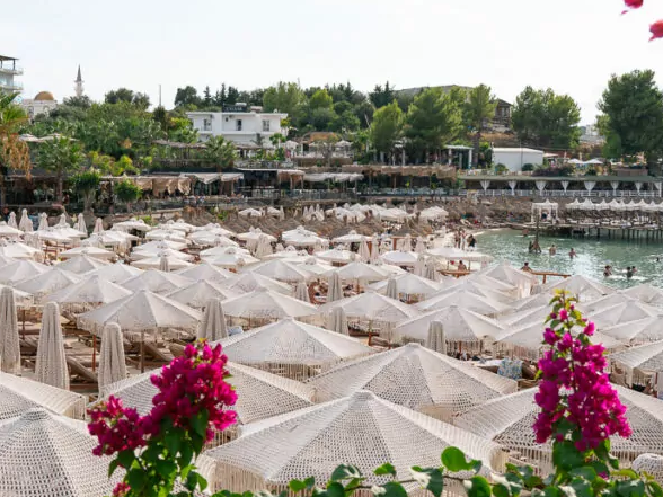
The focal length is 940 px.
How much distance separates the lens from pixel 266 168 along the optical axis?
74800 millimetres

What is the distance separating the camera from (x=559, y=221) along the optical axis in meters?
74.4

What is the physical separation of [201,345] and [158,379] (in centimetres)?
33

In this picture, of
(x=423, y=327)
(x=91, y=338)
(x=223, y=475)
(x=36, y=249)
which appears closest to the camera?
(x=223, y=475)

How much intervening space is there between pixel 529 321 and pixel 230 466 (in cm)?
836

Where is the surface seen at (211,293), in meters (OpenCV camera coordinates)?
(-2.15, 0.81, 16.82)

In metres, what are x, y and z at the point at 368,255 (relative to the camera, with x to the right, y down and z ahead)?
(1.09, 0.20, 28.53)

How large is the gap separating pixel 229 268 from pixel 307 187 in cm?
5327

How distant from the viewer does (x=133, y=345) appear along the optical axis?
54.1 feet

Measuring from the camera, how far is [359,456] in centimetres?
761

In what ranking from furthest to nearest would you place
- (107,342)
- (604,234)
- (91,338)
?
(604,234), (91,338), (107,342)

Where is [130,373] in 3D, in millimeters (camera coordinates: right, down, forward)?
(-3275, 2038, 15184)

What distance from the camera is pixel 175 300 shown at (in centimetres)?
1622

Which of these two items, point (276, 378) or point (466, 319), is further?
point (466, 319)

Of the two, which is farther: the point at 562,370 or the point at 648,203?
the point at 648,203

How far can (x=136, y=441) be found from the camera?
8.64ft

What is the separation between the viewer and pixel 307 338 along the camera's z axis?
39.1ft

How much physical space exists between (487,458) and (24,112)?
17.5 m

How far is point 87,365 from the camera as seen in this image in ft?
52.0

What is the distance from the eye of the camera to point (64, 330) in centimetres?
1951

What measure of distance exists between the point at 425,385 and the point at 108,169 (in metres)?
47.4

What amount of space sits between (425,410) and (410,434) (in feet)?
6.87

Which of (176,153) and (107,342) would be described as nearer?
(107,342)
